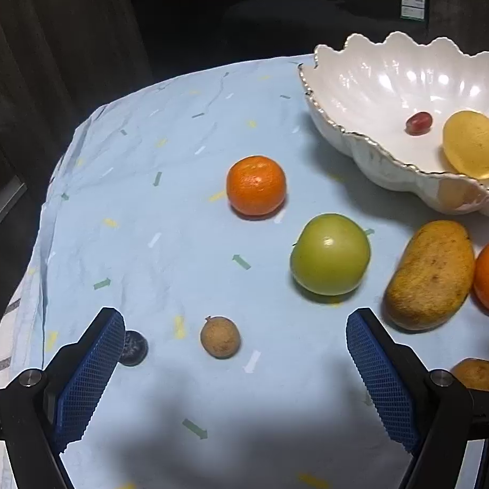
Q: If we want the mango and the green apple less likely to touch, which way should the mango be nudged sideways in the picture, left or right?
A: right
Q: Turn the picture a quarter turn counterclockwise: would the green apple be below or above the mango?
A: below
